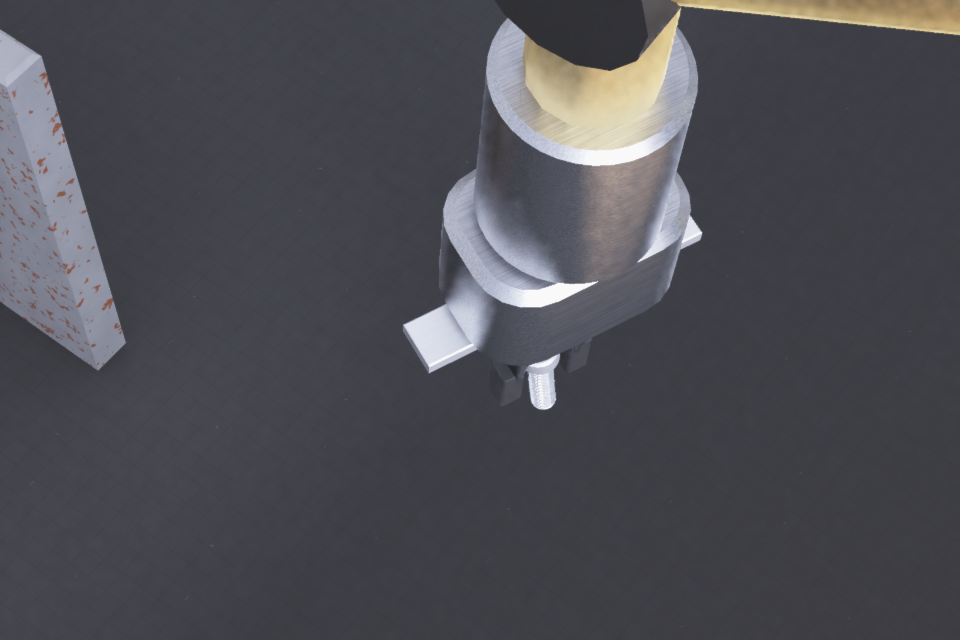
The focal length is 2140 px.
Length of the straight line joining the spot at (554, 406) and the spot at (325, 50)? Use feet. Digits only.
1.5
Length of the straight line joining the spot at (118, 293) and the spot at (859, 219)? Use feet. Digits only.
2.2
Length of the straight line joining the spot at (486, 40) and the spot at (469, 599)? Use feet. Digits only.
1.9
Camera-to-spot at (469, 599) range? Use feet. Digits only.
5.7
